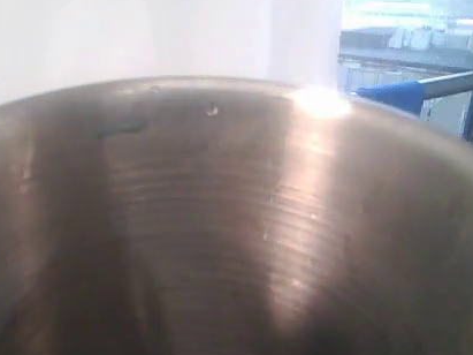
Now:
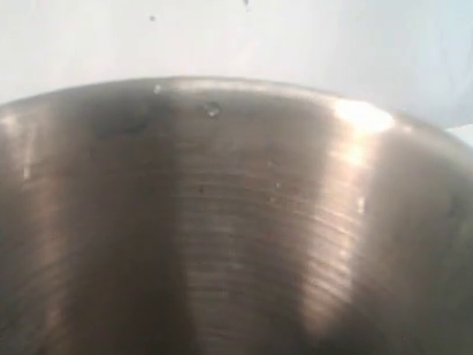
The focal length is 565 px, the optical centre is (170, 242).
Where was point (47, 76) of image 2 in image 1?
out of view
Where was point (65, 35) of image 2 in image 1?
out of view
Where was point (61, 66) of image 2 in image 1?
out of view
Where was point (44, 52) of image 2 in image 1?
out of view
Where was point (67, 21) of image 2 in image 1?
out of view
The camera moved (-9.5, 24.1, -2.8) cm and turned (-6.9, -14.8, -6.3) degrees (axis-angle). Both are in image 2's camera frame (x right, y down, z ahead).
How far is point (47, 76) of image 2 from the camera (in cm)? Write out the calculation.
Same point in image 1: out of view, so can't triangulate
Depth ≈ 49.7 cm
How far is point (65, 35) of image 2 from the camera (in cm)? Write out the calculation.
Same point in image 1: out of view, so can't triangulate
Depth ≈ 48.7 cm
